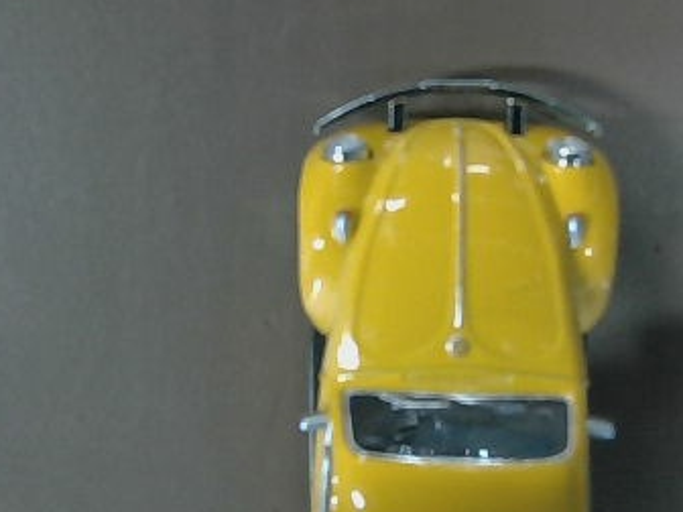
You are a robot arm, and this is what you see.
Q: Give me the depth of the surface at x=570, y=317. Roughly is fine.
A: about 133 millimetres
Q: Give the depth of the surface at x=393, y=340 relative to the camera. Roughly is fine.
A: about 132 millimetres
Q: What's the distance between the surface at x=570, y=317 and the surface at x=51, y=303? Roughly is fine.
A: about 94 millimetres
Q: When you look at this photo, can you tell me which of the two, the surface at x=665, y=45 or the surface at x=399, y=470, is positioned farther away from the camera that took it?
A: the surface at x=665, y=45
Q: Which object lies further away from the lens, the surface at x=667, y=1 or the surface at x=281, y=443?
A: the surface at x=281, y=443
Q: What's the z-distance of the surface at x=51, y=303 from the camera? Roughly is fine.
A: about 174 millimetres
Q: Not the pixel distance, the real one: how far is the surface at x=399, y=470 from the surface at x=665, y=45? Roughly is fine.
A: about 82 millimetres
